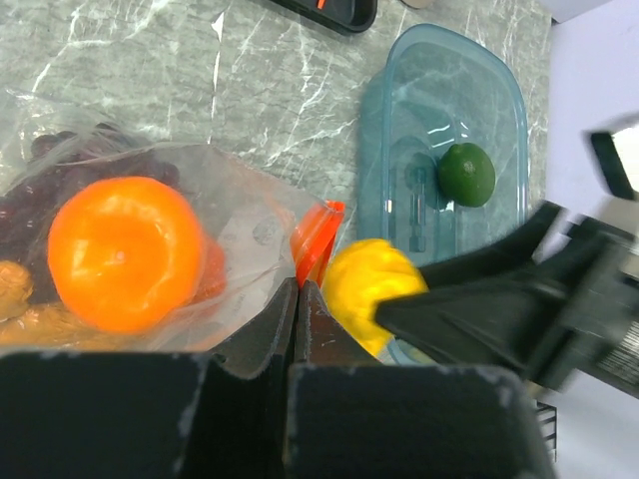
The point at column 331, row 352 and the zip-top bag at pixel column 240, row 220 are 284mm apart.
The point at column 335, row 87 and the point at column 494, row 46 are 337mm apart.
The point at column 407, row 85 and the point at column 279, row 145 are 208mm apart.
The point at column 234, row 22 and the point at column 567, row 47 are 667mm apart.
